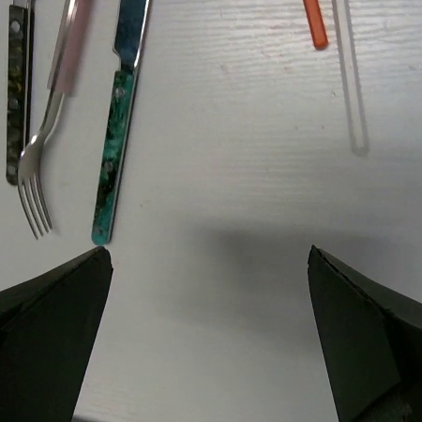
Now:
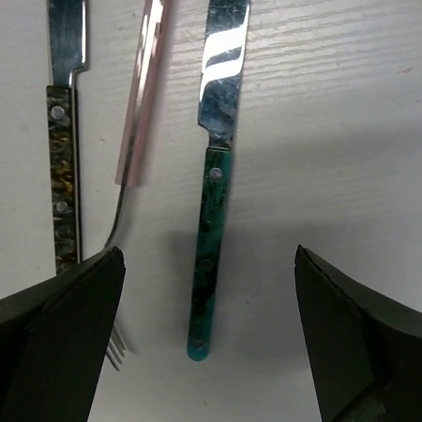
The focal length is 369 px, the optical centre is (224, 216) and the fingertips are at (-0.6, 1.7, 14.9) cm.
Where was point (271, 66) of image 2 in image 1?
[171, 10]
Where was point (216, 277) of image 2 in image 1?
[115, 178]
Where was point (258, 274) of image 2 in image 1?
[149, 183]
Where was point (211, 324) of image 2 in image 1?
[111, 217]
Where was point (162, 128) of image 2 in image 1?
[91, 51]
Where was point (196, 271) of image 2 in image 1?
[102, 170]
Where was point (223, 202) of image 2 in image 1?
[124, 116]
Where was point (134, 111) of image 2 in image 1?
[64, 30]
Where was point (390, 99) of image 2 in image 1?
[259, 51]
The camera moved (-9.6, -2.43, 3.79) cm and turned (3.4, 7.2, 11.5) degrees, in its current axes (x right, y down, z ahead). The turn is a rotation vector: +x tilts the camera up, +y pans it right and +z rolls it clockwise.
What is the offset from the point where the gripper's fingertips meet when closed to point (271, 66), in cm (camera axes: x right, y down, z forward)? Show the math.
Same point in image 1: (171, 10)
Lens distortion: small
Corrected for the turn = (171, 10) rotated by (-3.4, -7.2, -11.5) degrees = (87, 51)
Disparity in x = 87 − 271 = -184 px
Pixels from centre = 87 − 224 = -137 px
Depth = (focal length × move right − pixels from centre × move ahead) / disparity = (369 × (-9.6) − (-137) × 3.79) / (-184) = (-3542.4 − (-519.23)) / (-184) = -3023.17 / (-184) = 16.4 cm
Right of the camera = (x − centre x) × depth / focal length = (271 − 224) × 16.4 / 369 = 2.1 cm
Down from the camera = (y − centre y) × depth / focal length = (66 − 216) × 16.4 / 369 = -6.7 cm
From the fingertips = (right, down, depth) − fingertips = (2.1, -6.7, 16.4) − (-0.6, 1.7, 14.9) = (2.7, -8.4, 1.5) cm
If I closed now, would that point be between the fingertips? no
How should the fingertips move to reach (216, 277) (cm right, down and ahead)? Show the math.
Same point in image 1: (115, 178)
Lens distortion: small
Corrected for the turn = (115, 178) rotated by (-3.4, -7.2, -11.5) degrees = (59, 227)
Disparity in x = 59 − 216 = -157 px
Pixels from centre = 59 − 224 = -165 px
Depth = (focal length × move right − pixels from centre × move ahead) / disparity = (369 × (-9.6) − (-165) × 3.79) / (-157) = (-3542.4 − (-625.35)) / (-157) = -2917.05 / (-157) = 18.6 cm
Right of the camera = (x − centre x) × depth / focal length = (216 − 224) × 18.6 / 369 = -0.4 cm
Down from the camera = (y − centre y) × depth / focal length = (277 − 216) × 18.6 / 369 = 3.1 cm
From the fingertips = (right, down, depth) − fingertips = (-0.4, 3.1, 18.6) − (-0.6, 1.7, 14.9) = (0.2, 1.4, 3.7) cm
If I closed now, would that point be between the fingertips? no
